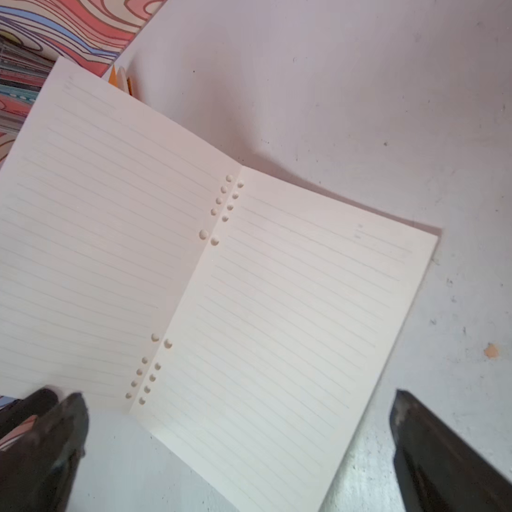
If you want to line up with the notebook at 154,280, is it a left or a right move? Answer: Left.
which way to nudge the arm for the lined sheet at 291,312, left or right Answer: Right.
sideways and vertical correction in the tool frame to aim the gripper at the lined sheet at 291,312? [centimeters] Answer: Right by 3.5 centimetres / down by 6.9 centimetres.
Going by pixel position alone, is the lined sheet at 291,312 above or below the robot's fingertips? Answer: Above.
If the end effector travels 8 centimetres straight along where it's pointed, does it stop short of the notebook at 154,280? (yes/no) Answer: Yes.
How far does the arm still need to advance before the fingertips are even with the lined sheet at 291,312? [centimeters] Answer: About 12.5 centimetres.
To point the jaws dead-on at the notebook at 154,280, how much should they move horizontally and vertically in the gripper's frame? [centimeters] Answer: Left by 7.7 centimetres / down by 6.7 centimetres.
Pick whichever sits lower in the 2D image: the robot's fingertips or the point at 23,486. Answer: The point at 23,486.
